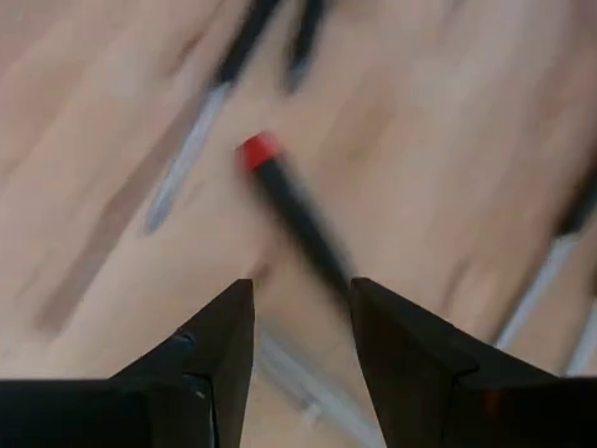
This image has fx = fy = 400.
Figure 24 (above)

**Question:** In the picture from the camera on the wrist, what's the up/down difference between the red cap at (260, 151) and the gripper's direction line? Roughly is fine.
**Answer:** Offset is 3 cm up.

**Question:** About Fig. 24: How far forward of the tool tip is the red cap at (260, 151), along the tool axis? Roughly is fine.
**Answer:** About 5 cm.

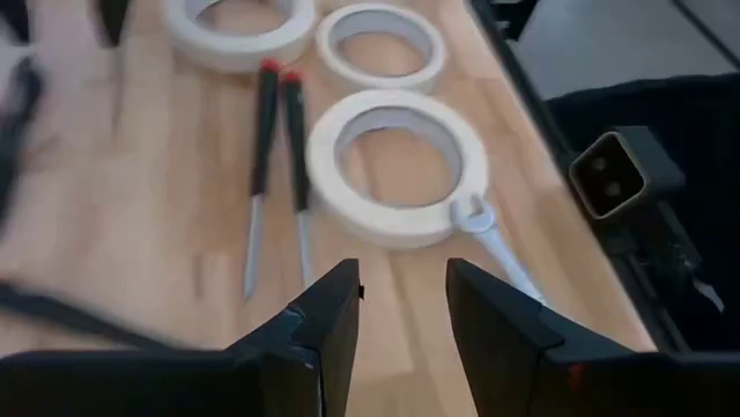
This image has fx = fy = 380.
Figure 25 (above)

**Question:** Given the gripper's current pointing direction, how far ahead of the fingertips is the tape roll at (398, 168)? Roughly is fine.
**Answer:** Estimated 15 cm.

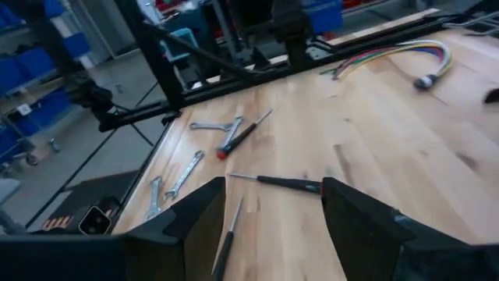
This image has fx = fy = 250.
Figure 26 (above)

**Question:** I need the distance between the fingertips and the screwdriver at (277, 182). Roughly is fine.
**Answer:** Distance is 25 cm.

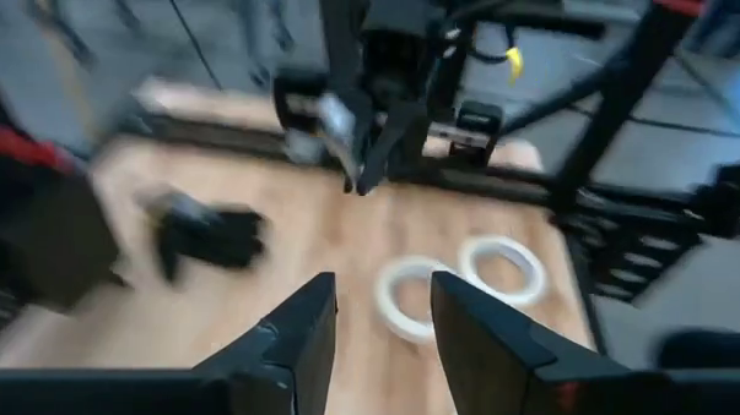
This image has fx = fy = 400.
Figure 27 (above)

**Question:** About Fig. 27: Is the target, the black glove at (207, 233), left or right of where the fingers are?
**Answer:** Should be left.

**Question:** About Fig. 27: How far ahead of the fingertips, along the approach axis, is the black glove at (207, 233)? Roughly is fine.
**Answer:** 36 cm along the approach axis.

